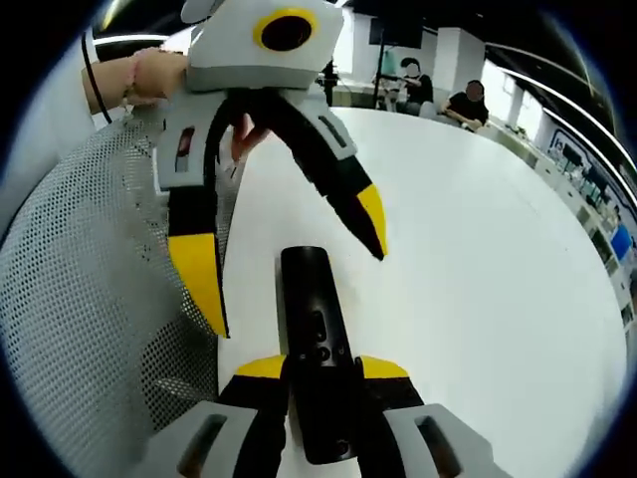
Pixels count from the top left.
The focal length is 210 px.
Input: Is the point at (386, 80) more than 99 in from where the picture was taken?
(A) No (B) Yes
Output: (A)
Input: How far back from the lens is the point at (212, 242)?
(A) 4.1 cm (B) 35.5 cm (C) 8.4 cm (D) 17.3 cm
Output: (C)
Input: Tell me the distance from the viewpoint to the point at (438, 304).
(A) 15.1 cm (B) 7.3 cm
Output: (A)
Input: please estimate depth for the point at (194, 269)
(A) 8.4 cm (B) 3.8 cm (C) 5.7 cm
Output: (A)
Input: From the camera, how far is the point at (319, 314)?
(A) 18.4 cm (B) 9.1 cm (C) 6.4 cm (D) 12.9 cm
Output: (D)
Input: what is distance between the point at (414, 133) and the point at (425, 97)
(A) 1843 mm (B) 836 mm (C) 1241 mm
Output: (A)
